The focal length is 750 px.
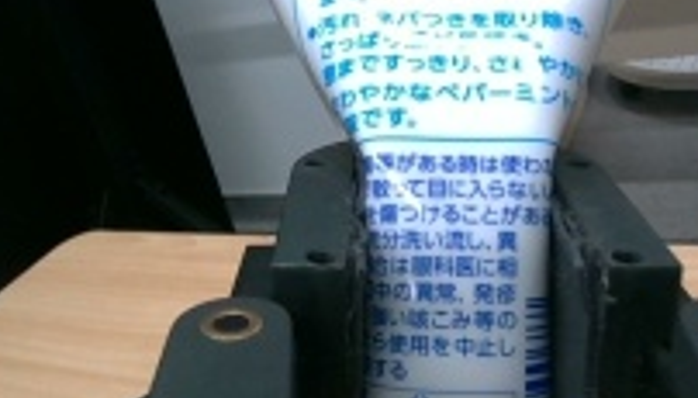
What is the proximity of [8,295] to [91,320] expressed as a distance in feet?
0.324

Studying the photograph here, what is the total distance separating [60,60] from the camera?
1.341 m

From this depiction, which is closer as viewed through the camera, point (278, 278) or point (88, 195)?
point (278, 278)

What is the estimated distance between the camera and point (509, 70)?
94 mm

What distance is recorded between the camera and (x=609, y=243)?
0.076m

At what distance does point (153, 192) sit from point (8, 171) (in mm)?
265

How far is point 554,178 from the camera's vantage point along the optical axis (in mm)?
93

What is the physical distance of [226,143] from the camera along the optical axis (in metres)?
1.641

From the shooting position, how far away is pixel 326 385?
8.0 centimetres

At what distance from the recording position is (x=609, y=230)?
0.079 meters

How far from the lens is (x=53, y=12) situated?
1.307 m

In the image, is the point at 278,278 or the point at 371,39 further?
the point at 371,39

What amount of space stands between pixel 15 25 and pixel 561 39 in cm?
142.7

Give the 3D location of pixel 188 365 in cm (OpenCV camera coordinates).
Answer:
(-1.4, 1.4, 6.7)

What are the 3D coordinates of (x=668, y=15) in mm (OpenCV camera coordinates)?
(531, -304, 1210)

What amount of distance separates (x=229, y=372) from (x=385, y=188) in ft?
0.108

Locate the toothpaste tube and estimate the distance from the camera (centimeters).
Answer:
(447,91), 9.4 centimeters
